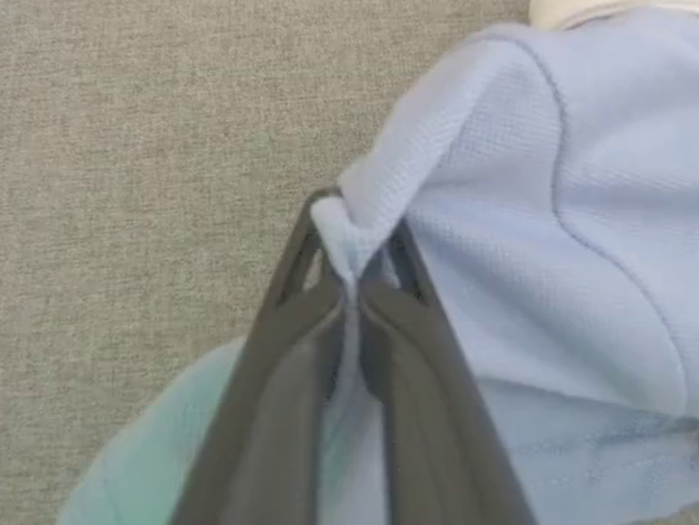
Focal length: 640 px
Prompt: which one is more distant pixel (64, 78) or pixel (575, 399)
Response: pixel (64, 78)

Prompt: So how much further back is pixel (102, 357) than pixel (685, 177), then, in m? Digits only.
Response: 0.043

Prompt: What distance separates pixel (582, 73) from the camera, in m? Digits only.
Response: 0.116

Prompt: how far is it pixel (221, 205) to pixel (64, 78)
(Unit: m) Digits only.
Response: 0.075

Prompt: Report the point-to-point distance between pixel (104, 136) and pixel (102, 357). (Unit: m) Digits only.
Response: 0.069

